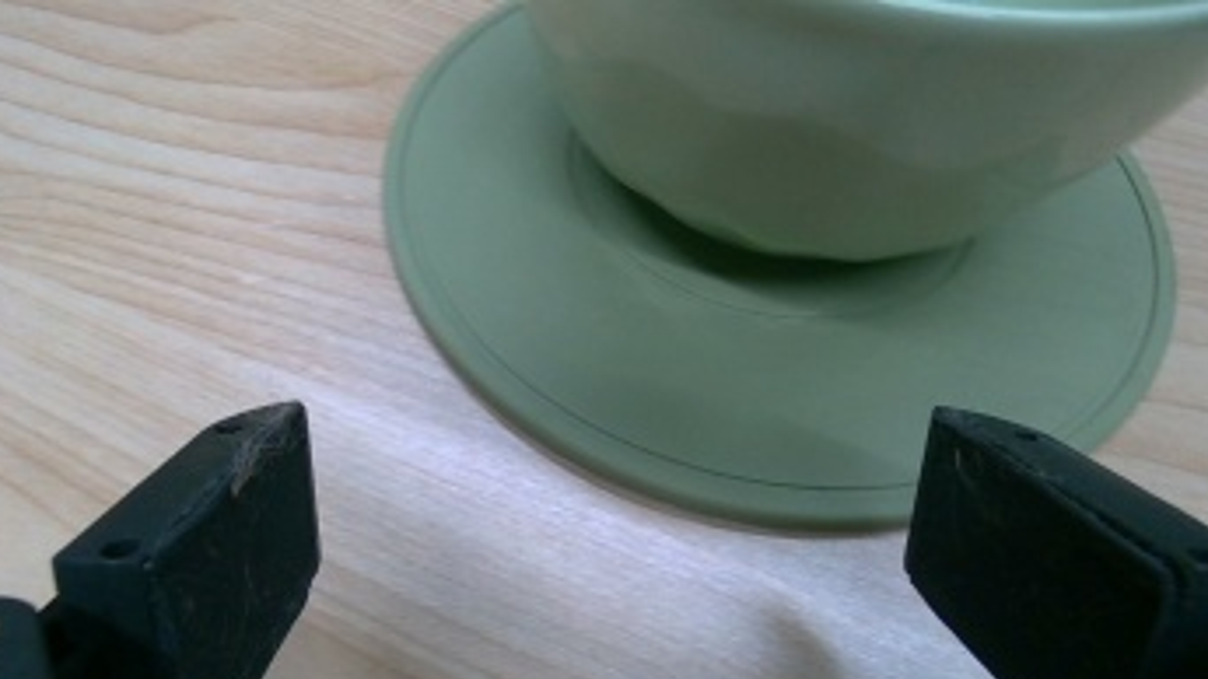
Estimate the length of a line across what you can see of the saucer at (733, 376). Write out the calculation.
Real size ≈ 14.2 cm
Edge pixels: (387, 206), (1141, 391)
Size in the image = √((1141 − 387)² + (391 − 206)²) = 776 px
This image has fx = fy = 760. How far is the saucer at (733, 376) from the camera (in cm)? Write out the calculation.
Depth = focal length × real size ÷ size in the image = 760 × 14.2 ÷ 776 = 13.9 cm
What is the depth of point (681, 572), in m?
0.118
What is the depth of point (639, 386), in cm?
12.9
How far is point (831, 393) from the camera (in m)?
0.129
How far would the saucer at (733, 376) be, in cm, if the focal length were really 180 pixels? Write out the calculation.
Depth = focal length × real size ÷ size in the image = 180 × 14.2 ÷ 776 = 3.3 cm
